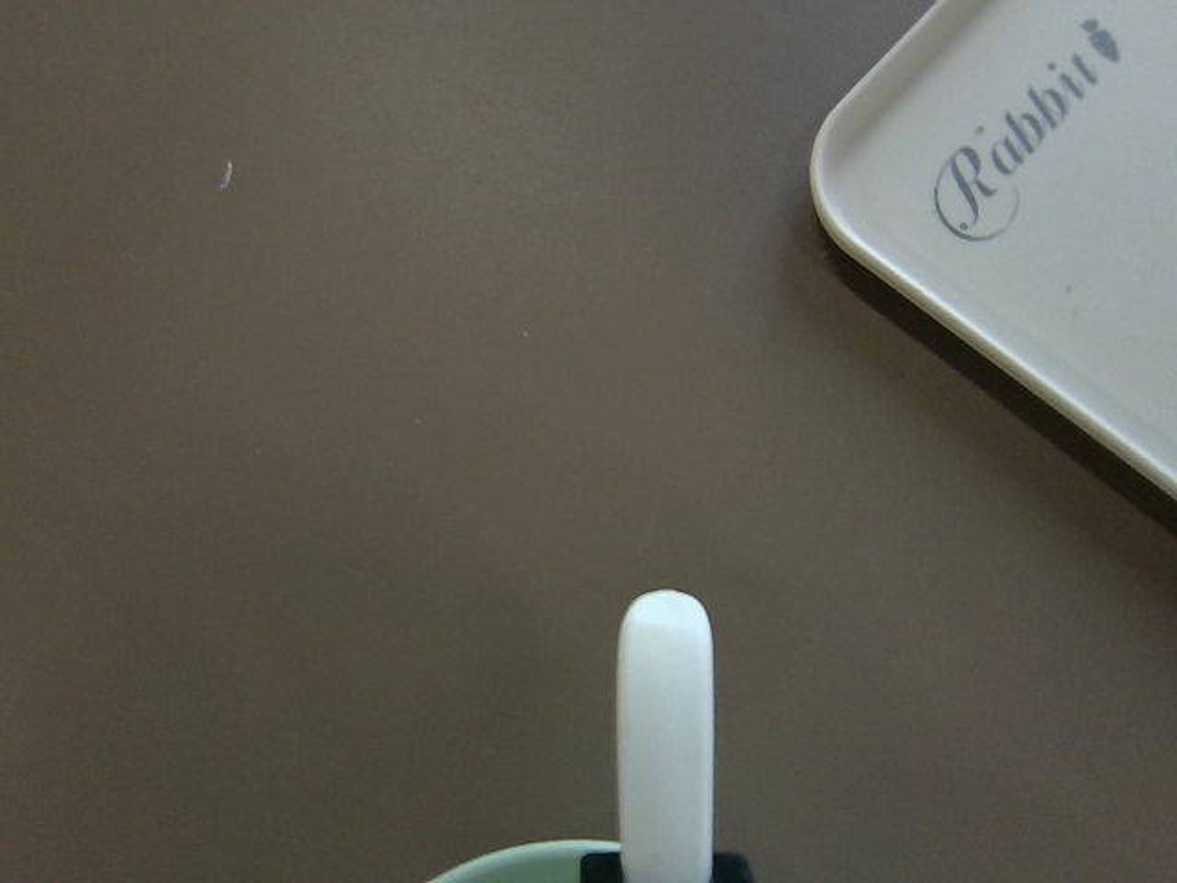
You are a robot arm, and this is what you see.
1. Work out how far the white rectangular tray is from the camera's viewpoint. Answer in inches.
10.4 inches
